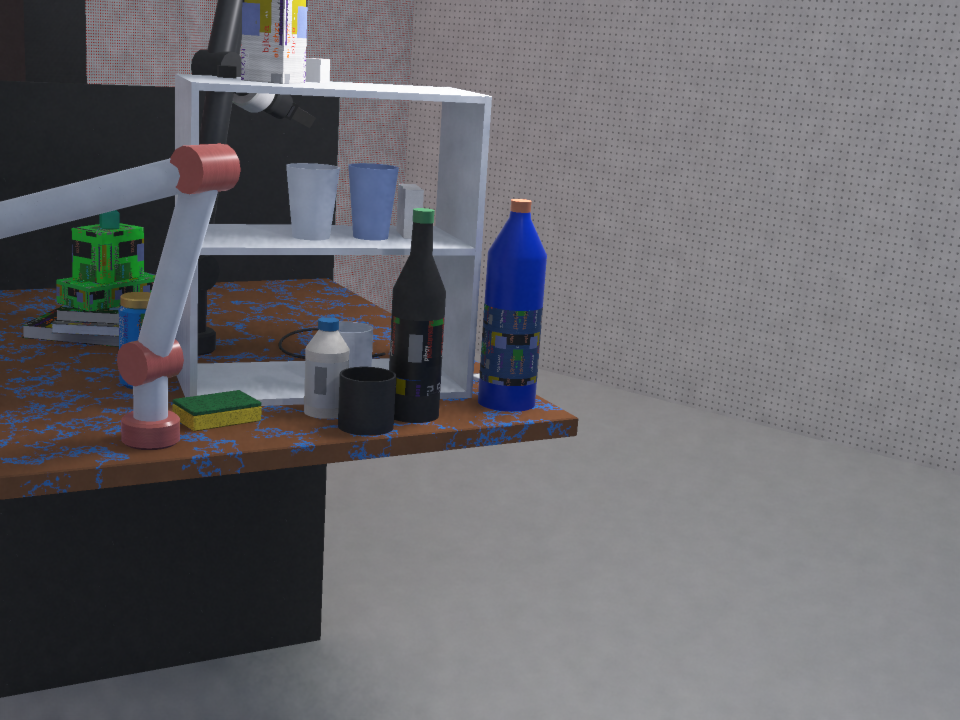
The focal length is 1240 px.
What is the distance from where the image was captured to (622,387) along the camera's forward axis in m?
5.217

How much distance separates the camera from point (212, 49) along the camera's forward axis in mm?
1979

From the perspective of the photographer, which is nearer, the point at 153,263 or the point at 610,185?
the point at 153,263

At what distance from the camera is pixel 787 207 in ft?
15.248

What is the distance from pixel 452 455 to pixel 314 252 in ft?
8.402

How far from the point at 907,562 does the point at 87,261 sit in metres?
2.580

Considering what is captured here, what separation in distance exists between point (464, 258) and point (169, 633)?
1333 millimetres

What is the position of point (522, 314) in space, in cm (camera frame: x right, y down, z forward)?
(6.2, -6.7, 182.4)

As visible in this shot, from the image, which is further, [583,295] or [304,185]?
[583,295]

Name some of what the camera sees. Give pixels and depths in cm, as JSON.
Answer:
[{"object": "cup", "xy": [372, 199], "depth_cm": 184.3}, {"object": "sponge", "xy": [217, 410], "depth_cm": 169.3}]

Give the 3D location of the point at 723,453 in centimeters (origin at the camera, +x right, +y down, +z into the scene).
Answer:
(88.1, 33.8, 449.8)

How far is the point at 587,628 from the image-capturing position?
3104 millimetres

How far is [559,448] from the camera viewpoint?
14.542ft

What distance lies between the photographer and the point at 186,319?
178.3cm

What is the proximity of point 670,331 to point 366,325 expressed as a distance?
10.743 feet

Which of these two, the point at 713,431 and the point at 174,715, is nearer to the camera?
the point at 174,715

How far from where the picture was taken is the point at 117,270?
6.879ft

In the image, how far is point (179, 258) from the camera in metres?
1.516
